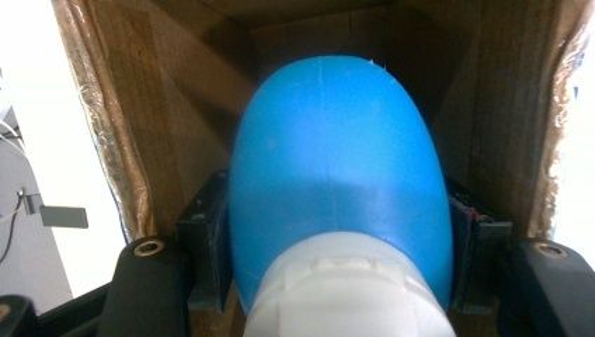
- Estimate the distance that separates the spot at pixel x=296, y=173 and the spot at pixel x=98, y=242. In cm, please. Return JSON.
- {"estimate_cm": 30.9}
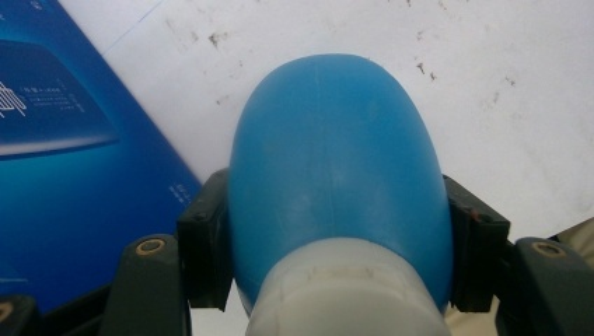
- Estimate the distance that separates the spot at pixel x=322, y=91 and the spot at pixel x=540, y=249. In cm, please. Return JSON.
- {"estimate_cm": 6.3}
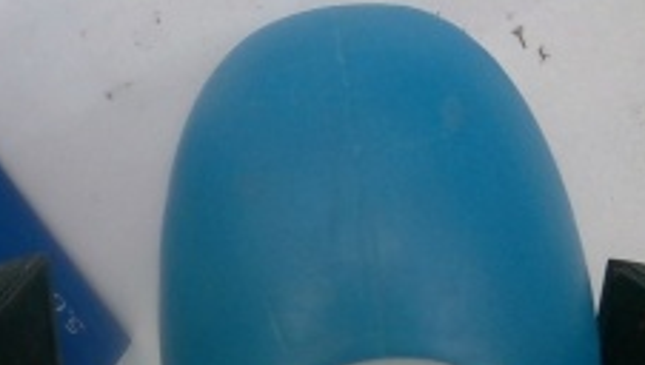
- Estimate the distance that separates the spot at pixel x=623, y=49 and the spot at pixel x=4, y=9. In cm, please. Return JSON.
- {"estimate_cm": 21.3}
